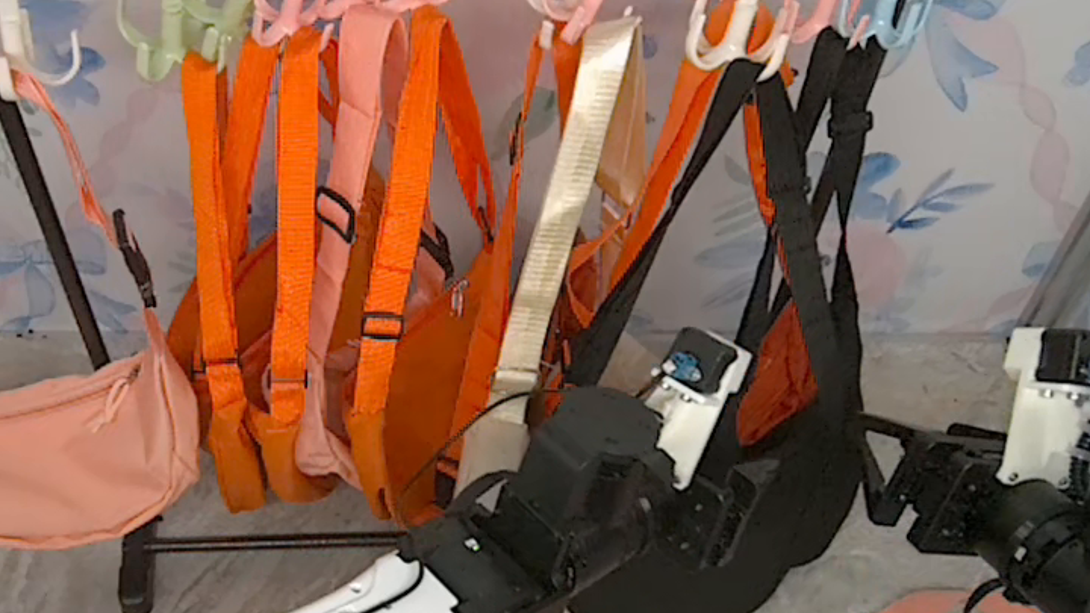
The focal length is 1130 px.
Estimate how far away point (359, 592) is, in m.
0.57
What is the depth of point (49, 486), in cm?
94.4
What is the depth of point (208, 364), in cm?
86.5
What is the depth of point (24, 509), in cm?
94.4
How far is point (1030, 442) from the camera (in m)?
0.65
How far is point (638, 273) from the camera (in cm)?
81.9
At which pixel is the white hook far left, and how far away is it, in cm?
(17, 55), 73.2 cm
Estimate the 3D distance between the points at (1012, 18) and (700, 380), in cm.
58.9
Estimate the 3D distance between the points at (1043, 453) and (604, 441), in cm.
26.6
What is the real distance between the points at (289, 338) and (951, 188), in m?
0.71
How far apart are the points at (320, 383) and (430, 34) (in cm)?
28.2
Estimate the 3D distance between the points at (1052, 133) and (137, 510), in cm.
91.6
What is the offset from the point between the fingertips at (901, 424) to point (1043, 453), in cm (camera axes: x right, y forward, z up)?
4.0, -10.0, -2.0
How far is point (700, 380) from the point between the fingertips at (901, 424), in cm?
18.2
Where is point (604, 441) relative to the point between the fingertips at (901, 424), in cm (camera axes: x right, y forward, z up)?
-22.1, -15.4, -1.3
